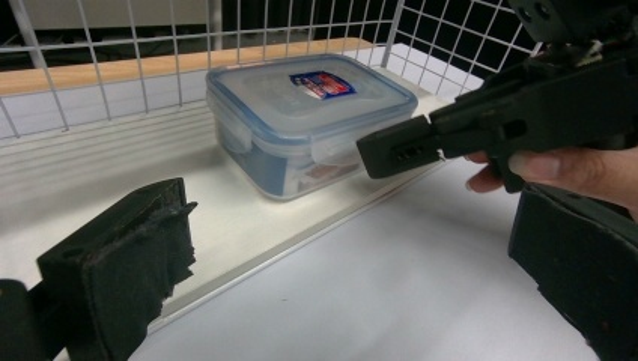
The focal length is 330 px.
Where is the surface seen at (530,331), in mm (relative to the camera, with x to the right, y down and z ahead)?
(114, 81, 173)

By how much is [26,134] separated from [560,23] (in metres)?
0.300

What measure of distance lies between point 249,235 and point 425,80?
1.140ft

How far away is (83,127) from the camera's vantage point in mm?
218

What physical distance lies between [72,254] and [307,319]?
0.122 m

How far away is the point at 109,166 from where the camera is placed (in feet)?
0.638

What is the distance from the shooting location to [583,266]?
0.070 metres

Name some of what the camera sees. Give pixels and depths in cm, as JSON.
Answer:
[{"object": "box", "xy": [309, 113], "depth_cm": 18.2}]

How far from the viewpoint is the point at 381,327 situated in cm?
16.1

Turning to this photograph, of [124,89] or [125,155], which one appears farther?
[124,89]

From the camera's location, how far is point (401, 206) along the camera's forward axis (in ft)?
0.766

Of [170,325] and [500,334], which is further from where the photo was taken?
[500,334]

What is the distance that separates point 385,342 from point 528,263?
94 mm

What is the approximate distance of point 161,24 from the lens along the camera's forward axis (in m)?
1.490

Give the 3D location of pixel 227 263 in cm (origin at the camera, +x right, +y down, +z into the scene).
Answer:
(-4.4, 4.1, 15.9)

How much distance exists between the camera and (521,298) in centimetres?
18.9

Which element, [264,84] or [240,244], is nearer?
[240,244]

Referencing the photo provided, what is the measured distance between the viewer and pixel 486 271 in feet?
0.657
